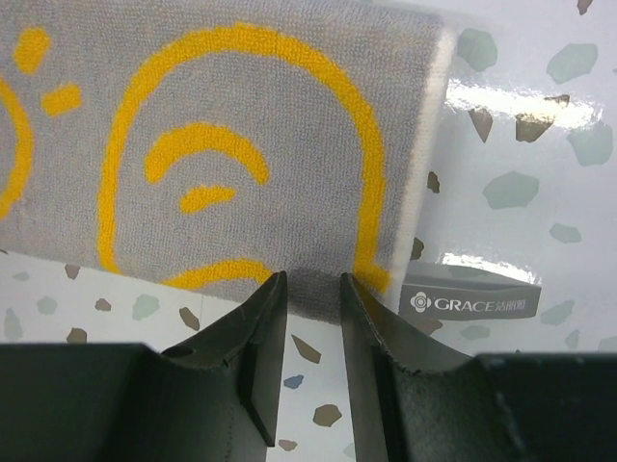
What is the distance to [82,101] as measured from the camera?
0.157 meters

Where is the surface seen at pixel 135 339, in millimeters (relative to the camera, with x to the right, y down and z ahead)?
(-98, 55, 204)

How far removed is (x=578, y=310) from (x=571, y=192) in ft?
0.161

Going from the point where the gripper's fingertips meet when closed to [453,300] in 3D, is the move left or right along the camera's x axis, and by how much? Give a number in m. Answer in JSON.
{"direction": "right", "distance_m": 0.059}

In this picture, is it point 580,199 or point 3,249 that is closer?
point 580,199

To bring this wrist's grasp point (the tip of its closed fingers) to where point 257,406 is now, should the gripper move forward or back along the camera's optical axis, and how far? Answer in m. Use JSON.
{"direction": "back", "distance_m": 0.071}

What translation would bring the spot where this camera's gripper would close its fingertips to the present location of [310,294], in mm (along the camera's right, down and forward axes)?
(-1, 6, 8)

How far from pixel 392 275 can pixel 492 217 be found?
0.046 meters

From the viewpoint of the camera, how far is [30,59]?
6.17 inches

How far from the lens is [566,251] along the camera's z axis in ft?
0.482

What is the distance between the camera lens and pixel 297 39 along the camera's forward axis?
13.4 centimetres

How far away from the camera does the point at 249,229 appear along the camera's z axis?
155 millimetres

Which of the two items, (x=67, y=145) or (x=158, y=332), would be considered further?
(x=158, y=332)

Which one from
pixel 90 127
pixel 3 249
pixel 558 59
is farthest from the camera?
pixel 3 249

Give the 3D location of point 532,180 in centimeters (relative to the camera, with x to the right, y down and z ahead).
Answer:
(8.2, -2.1, 14.3)

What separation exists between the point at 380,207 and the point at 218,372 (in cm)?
10.4

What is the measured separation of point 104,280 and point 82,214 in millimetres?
44

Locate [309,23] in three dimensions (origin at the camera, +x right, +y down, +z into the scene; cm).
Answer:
(-0.2, -7.4, 13.1)

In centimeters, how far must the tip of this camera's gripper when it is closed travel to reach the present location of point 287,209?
3.0

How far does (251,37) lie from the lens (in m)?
0.137

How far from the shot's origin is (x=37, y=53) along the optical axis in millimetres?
156

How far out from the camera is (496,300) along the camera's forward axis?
0.156 metres

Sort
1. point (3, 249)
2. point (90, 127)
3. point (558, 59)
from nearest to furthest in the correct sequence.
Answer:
point (558, 59)
point (90, 127)
point (3, 249)

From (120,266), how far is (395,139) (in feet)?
0.434

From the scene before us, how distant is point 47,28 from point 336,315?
6.55 inches

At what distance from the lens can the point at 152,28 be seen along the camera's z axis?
0.470 ft

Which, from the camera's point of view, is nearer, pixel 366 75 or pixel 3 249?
pixel 366 75
